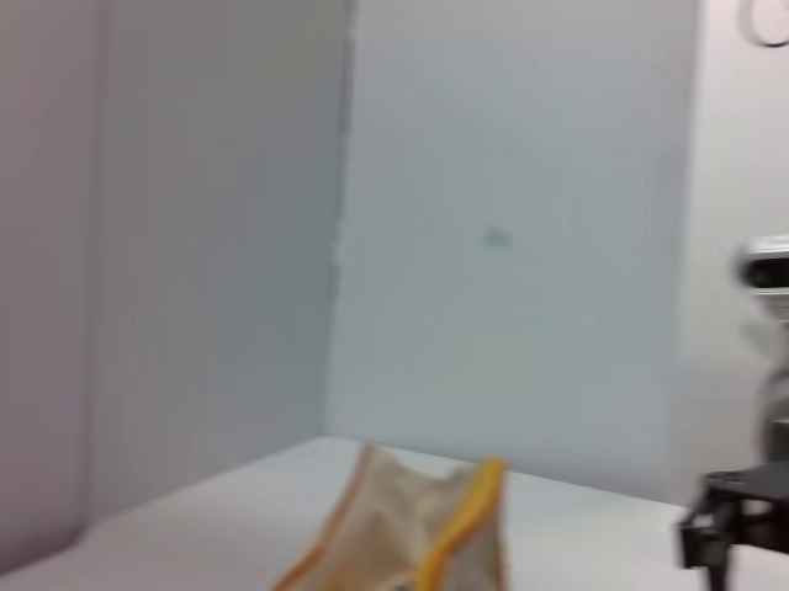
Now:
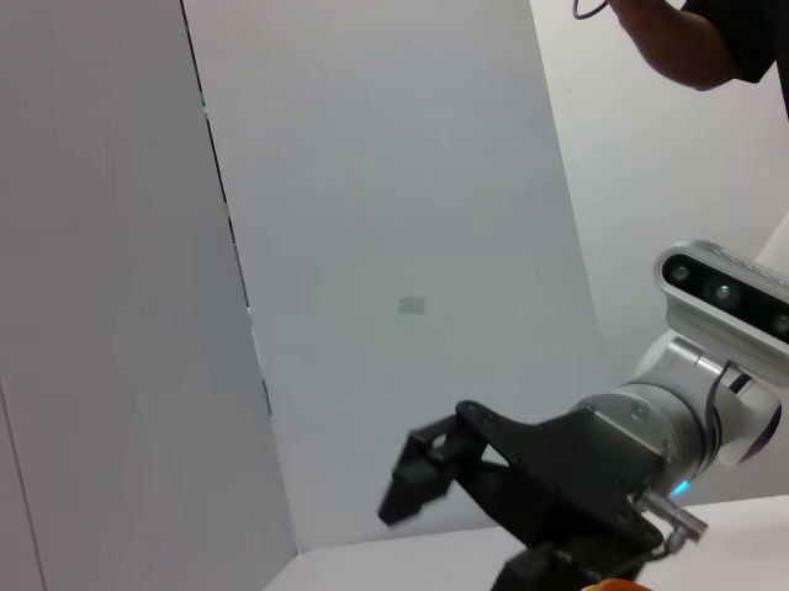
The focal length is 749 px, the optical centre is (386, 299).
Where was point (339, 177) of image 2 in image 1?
[469, 94]
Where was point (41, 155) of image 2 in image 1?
out of view
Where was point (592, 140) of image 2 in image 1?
[739, 150]
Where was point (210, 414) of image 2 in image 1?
[279, 274]
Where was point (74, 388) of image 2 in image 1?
[166, 194]
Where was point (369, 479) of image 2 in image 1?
[405, 389]
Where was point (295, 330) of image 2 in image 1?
[380, 229]
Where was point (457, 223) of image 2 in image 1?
[571, 170]
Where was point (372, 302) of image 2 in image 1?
[462, 223]
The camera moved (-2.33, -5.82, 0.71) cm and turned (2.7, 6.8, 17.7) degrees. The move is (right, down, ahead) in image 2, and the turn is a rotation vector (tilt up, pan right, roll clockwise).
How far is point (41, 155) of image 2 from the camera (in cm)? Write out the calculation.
In image 1: out of view, so can't triangulate
Depth ≈ 62.4 cm
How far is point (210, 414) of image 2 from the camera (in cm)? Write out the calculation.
In image 1: (279, 274)
Lens distortion: small
With the camera's turn undone = (279, 274) rotated by (-2.7, -6.8, -17.7) degrees = (190, 357)
Disparity in y = 357 - 414 = -57 px
Pixels from centre = 357 - 299 = 58 px
Depth = (focal length × move down - pixels from centre × move ahead) / disparity = (749 × (-5.82) - 58 × 0.71) / (-57) = (-4359.18 - 41.18) / (-57) = -4400.36 / (-57) = 77.2 cm
